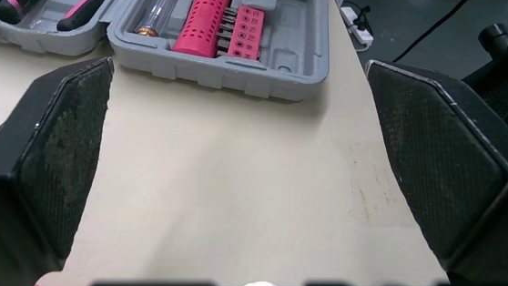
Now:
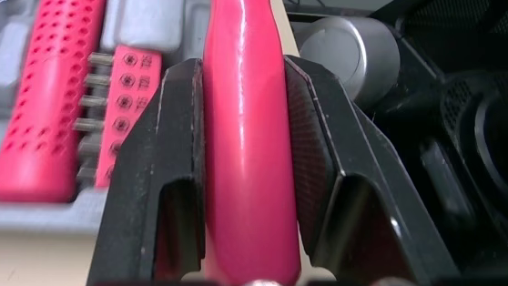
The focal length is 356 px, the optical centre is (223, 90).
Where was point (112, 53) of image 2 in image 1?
[236, 9]
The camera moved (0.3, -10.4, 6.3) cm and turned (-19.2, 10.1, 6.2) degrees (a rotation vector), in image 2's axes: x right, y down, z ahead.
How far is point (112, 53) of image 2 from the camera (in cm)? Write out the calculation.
Match in image 1: (236, 9)
Lens distortion: small
Without the rotation = (236, 9) rotated by (19.2, -10.1, -6.2) degrees = (152, -132)
Shift in y = -132 - 53 = -185 px
Pixels from centre = -132 - 90 = -222 px
Depth = (focal length × move down - pixels from centre × move ahead) / shift = (356 × (-10.4) - (-222) × 6.3) / (-185) = (-3702.4 - (-1398.6)) / (-185) = -2303.8 / (-185) = 12.5 cm
